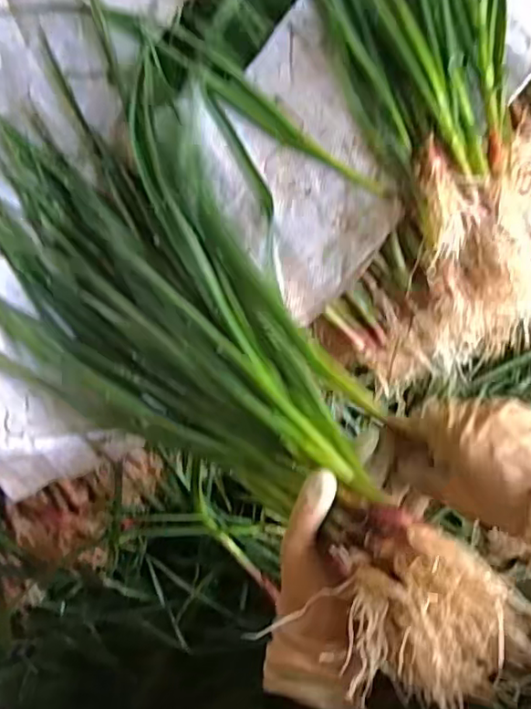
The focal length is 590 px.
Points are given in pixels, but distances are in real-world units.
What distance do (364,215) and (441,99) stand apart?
11.7 centimetres

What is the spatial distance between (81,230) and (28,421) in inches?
7.78

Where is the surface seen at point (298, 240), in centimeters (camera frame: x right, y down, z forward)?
(3.4, -11.1, 58.7)

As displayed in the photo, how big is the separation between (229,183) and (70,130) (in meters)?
0.179

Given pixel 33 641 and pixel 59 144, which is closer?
pixel 59 144

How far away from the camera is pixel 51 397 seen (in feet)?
1.836

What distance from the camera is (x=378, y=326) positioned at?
61.3 centimetres

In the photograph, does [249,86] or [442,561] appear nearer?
[442,561]

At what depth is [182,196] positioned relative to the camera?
1.840ft

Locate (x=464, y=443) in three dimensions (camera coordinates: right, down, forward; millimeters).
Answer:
(130, 59, 378)

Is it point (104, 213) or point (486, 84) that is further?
point (104, 213)

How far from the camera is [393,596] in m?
0.352

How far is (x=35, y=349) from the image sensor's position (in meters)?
0.576

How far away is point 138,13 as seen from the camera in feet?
1.977

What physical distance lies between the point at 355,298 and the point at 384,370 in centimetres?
8.5

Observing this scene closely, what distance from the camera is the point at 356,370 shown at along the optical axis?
2.342ft

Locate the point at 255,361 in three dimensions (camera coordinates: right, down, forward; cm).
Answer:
(-0.7, 0.6, 46.4)

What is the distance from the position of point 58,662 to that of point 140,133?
0.618 m

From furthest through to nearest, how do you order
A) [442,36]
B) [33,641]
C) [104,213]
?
[33,641]
[104,213]
[442,36]

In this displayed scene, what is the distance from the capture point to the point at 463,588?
32.8 cm

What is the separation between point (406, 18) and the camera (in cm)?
53.7

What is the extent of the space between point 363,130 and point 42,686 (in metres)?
0.742

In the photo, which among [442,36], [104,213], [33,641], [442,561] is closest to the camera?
[442,561]
